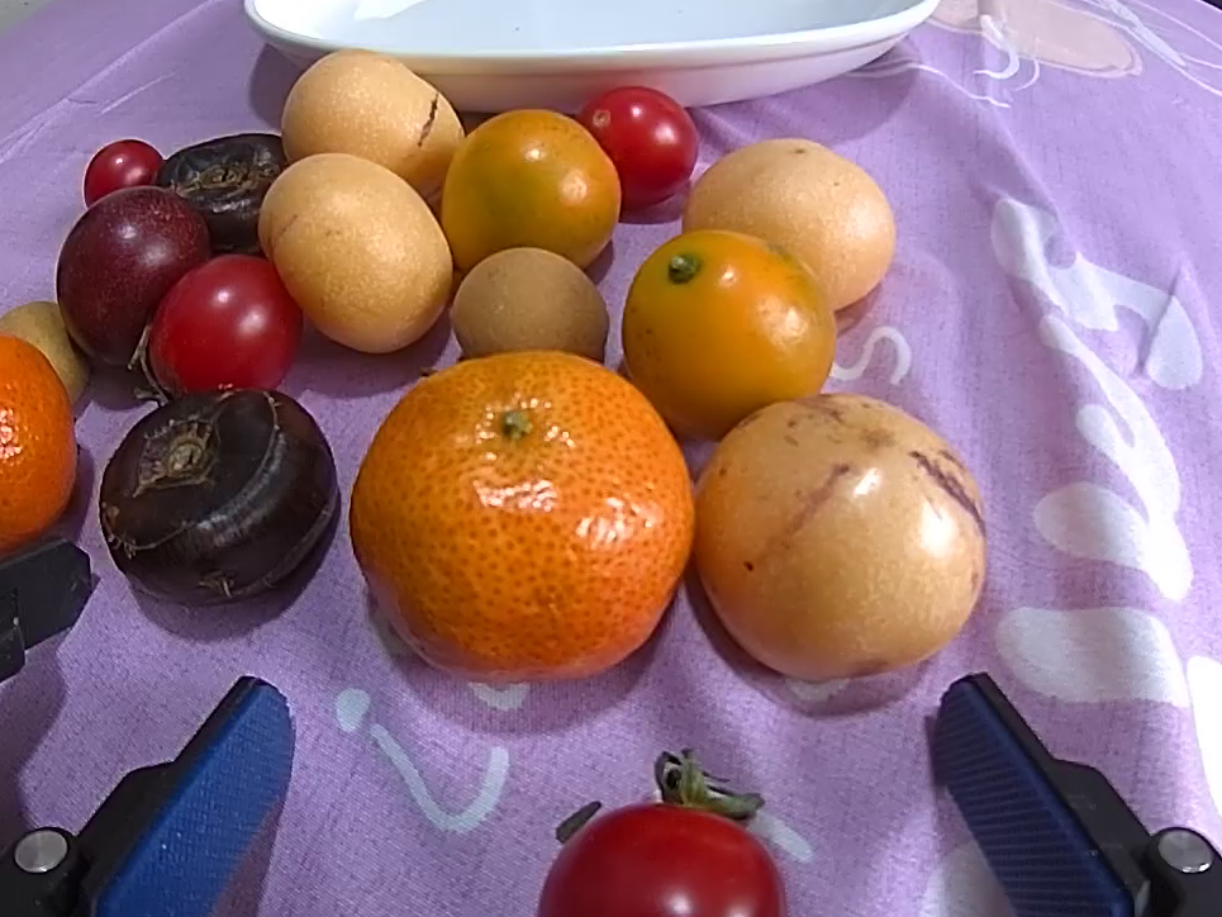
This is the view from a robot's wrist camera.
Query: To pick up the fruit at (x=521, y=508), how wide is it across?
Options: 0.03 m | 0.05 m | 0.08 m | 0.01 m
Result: 0.05 m
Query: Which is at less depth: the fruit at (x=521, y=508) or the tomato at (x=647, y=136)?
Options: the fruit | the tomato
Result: the fruit
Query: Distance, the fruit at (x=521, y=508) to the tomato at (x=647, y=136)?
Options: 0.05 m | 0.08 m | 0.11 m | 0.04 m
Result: 0.11 m
